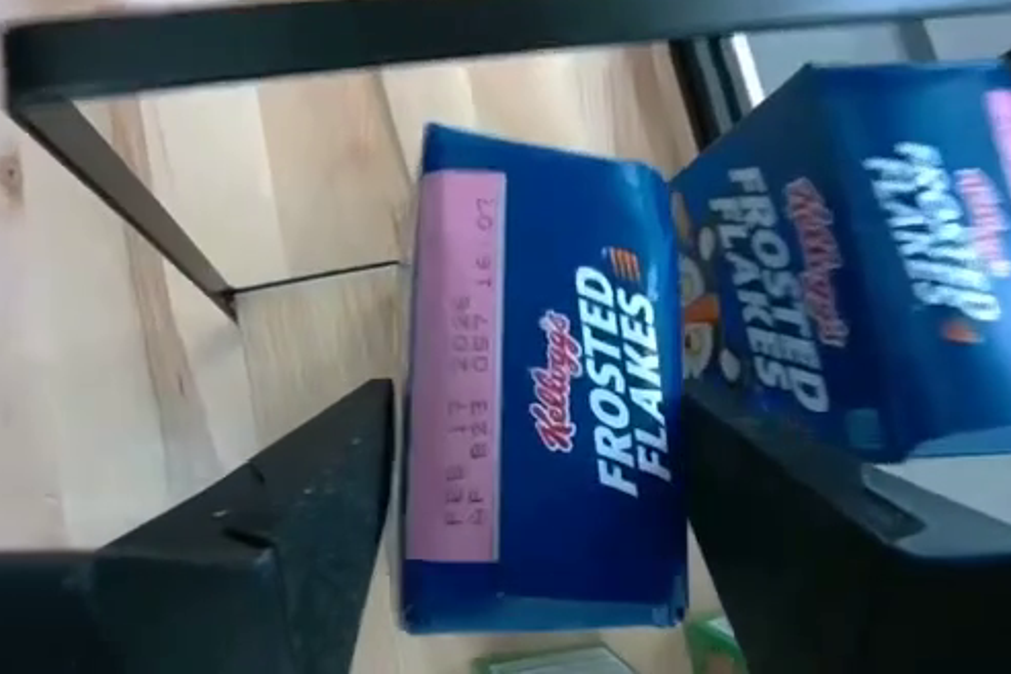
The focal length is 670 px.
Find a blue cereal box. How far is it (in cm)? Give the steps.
Location: (882, 324)
Opposite edges: (873, 68), (896, 459)
Span in pixels = sqrt((896 - 873)^2 + (459 - 68)^2) = 392 px
Real span: about 6.8 cm
Depth = focal length * real span / span in pixels = 670 * 6.8 / 392 = 11.6 cm
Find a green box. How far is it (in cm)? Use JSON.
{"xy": [708, 634], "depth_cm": 20.3}
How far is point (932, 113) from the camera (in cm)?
11.6
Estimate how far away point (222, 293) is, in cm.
19.9
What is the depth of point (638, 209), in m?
0.102
